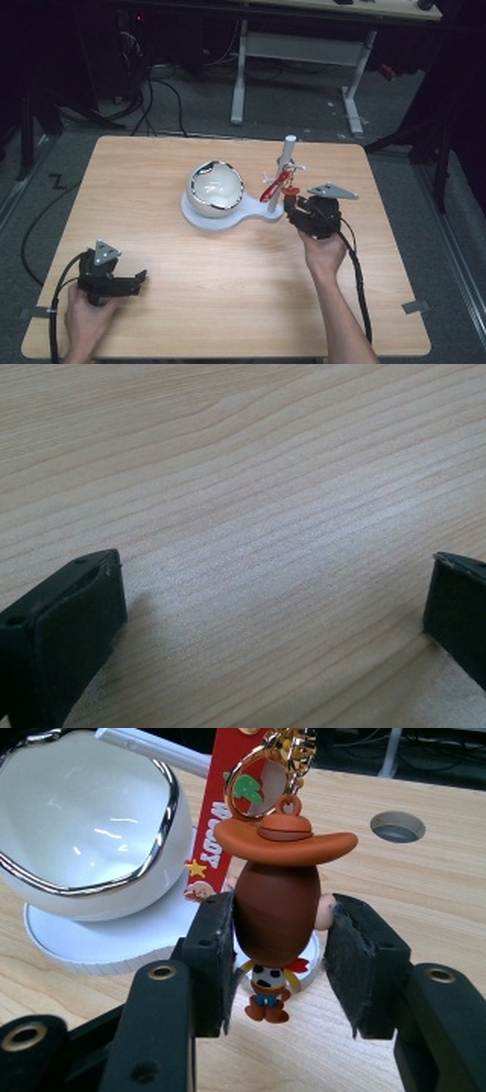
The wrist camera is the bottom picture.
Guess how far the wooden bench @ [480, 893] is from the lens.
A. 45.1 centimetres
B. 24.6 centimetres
B

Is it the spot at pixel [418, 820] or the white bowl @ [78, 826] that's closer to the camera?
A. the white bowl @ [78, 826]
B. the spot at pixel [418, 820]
A

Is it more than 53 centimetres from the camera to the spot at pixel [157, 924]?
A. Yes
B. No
B

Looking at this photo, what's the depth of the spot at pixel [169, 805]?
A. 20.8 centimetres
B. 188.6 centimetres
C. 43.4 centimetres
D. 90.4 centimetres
A

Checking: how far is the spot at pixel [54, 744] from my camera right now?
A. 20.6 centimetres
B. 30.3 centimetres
A

